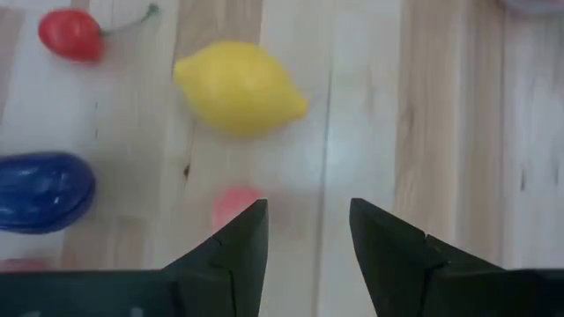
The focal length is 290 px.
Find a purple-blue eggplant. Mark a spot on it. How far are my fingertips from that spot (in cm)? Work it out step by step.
Where the fingertips would meet: at (311, 209), depth: about 10.9 cm
Purple-blue eggplant: at (40, 190), depth: about 11.5 cm
Ahead = object depth - fingertip depth = 11.5 - 10.9 = 0.6 cm
Right of the fingertips: about -10.9 cm
Down from the fingertips: about -0.6 cm
Straight-line distance = sqrt(ahead^2 + right^2 + down^2) = sqrt(0.6^2 + (-10.9)^2 + (-0.6)^2) = 10.9 cm
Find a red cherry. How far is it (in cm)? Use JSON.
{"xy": [71, 33], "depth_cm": 12.8}
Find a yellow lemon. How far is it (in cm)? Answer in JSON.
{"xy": [240, 86], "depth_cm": 12.1}
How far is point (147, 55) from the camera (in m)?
0.15
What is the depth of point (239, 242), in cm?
7.0
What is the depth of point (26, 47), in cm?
14.3
